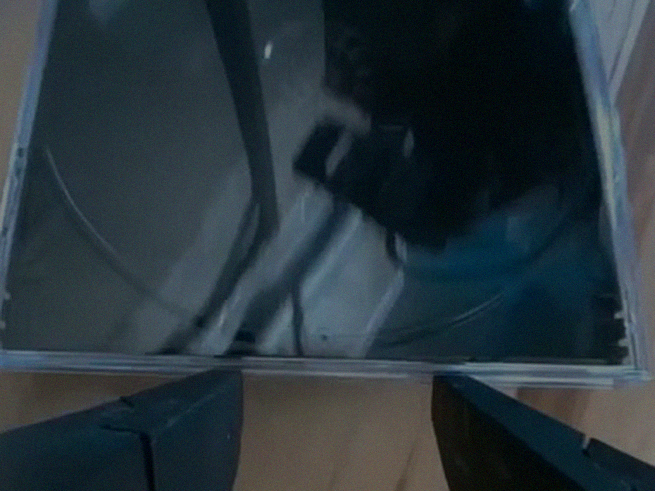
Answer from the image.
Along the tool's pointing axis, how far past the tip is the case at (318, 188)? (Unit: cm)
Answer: 2.8
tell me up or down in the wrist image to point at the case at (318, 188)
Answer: up
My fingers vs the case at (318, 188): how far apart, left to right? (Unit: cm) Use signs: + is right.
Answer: -0.5
